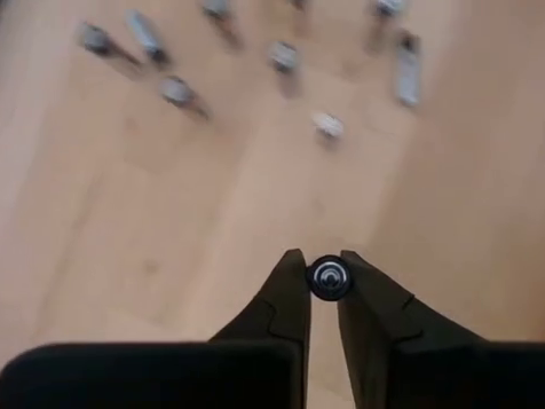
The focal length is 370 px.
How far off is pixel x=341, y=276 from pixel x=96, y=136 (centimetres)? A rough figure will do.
23

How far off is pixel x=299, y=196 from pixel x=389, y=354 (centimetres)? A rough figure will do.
18

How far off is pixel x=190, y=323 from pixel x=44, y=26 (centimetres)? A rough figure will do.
23

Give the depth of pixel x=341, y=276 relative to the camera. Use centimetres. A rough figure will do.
9

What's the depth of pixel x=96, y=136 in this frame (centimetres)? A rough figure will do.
26

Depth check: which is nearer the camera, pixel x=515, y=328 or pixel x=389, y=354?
pixel x=389, y=354

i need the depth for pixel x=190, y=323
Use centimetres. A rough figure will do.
24

